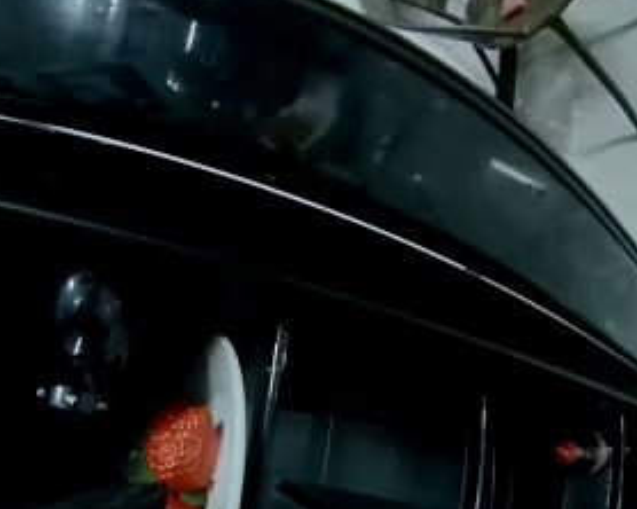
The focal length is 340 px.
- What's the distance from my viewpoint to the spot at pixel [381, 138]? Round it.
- 9 centimetres
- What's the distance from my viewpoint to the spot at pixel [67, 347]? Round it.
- 11 centimetres
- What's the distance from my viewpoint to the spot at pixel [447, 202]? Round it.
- 11 centimetres
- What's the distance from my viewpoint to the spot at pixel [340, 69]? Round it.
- 8 centimetres
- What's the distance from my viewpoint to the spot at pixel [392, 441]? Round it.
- 47 centimetres
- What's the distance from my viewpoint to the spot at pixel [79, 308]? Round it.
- 11 centimetres
